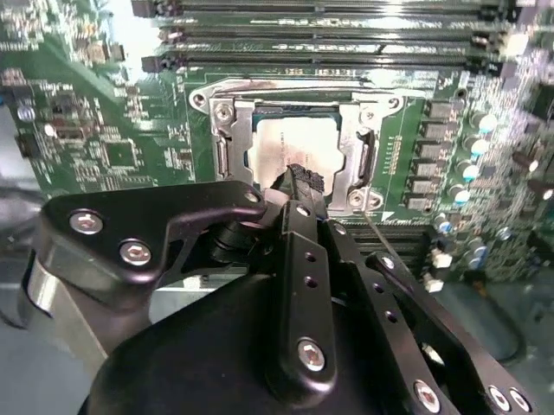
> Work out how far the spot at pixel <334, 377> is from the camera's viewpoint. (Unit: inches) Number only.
2.4
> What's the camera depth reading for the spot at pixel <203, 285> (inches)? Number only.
8.3
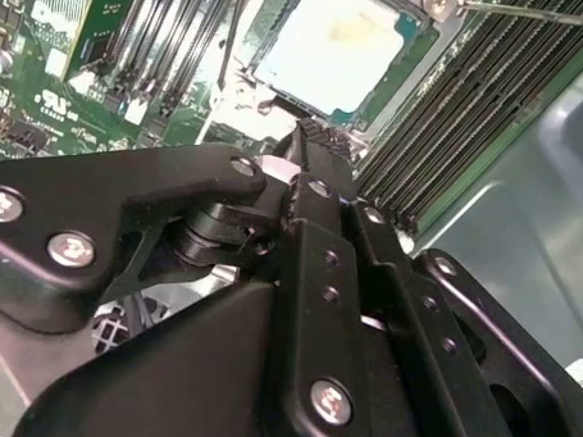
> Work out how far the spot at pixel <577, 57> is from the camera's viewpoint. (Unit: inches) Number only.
7.8
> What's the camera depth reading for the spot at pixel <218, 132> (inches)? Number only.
9.0
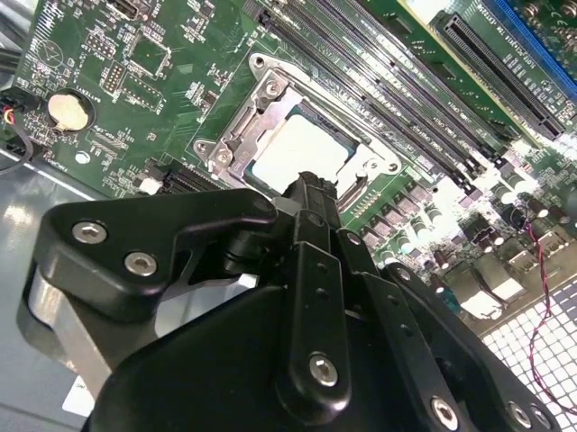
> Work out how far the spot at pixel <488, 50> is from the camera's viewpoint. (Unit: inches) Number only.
6.4
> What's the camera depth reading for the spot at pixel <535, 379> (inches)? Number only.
7.6
